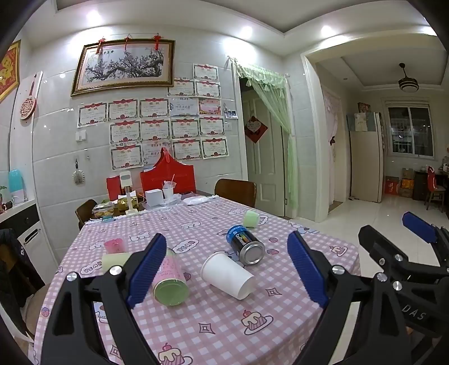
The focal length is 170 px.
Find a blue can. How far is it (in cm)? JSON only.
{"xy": [245, 245], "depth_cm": 36.4}
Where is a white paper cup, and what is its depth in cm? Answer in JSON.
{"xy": [228, 274], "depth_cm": 28.0}
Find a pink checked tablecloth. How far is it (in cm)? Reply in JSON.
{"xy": [213, 323], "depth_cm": 21.7}
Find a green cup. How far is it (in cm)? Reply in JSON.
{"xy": [252, 218], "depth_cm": 57.1}
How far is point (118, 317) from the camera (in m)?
0.043
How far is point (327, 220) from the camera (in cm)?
214.4
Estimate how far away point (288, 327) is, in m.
0.189
